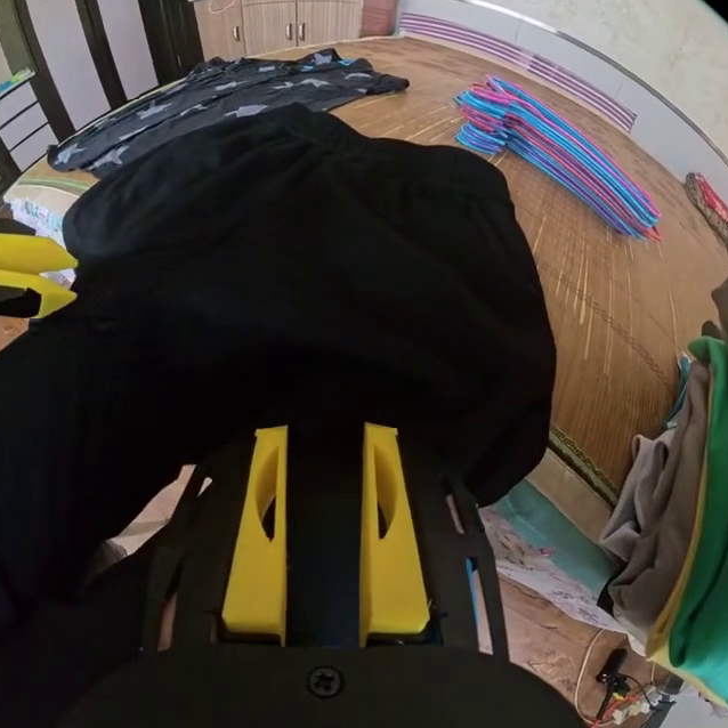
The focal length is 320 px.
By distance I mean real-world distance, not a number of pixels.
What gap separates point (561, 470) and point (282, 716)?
0.24m

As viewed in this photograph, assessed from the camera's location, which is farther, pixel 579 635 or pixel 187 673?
pixel 579 635

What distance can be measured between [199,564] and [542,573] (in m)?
0.41

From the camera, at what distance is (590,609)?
309 mm

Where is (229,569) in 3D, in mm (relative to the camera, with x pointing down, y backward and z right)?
(45, -56, -29)

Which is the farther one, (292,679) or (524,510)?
(524,510)

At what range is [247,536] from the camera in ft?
0.21

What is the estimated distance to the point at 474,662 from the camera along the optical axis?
38 mm

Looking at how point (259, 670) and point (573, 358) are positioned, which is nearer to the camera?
point (259, 670)

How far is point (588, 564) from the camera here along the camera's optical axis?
0.20m

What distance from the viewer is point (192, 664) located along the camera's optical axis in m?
0.03

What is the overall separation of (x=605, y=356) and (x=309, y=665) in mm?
342

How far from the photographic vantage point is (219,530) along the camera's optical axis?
65 millimetres

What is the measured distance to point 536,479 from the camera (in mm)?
194

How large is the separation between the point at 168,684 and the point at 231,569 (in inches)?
1.16

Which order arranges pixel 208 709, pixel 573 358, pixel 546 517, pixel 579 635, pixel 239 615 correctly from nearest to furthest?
pixel 208 709 < pixel 239 615 < pixel 546 517 < pixel 573 358 < pixel 579 635

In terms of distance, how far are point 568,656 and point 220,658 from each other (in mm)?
1060

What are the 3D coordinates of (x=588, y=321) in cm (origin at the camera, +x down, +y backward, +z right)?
(-5.3, -28.3, 22.5)

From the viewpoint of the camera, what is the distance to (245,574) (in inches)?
2.19

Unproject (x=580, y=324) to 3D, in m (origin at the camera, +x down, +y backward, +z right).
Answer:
(-0.047, -0.277, 0.210)

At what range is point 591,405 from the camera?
236 mm

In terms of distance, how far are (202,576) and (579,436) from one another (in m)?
0.27

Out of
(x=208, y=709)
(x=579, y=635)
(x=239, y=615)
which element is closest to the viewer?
(x=208, y=709)
